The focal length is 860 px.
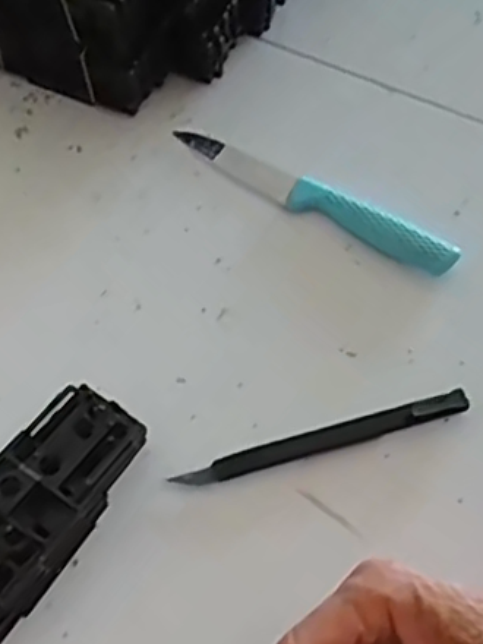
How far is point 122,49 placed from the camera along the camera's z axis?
490 millimetres

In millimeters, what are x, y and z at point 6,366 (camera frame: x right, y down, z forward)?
(-118, 22, 439)

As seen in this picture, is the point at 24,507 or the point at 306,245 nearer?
the point at 24,507

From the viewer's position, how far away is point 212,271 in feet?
1.54

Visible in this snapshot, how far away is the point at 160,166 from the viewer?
1.678 feet

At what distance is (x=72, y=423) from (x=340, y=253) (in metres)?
0.18

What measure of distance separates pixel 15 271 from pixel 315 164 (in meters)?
0.26

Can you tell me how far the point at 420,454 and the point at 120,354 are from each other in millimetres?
157

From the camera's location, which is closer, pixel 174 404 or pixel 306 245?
pixel 174 404

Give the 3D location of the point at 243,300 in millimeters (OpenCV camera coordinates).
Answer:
(1, -11, 458)

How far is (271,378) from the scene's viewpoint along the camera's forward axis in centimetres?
43.5

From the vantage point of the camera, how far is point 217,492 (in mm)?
399

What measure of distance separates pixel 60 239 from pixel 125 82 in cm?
10.6

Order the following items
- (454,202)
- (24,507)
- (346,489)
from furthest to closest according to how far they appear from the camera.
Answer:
(454,202), (346,489), (24,507)

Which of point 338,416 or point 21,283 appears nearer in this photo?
point 338,416

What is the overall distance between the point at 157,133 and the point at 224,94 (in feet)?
0.40

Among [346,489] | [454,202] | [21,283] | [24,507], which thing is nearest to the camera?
[24,507]

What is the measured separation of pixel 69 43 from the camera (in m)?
0.51

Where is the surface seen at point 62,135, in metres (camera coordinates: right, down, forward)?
(-0.109, -0.114, 0.526)

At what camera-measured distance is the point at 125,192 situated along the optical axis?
50.0 centimetres

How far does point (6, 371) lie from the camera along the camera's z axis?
1.432 feet

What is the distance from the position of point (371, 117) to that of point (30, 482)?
35.0 centimetres

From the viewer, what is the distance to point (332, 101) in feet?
1.94
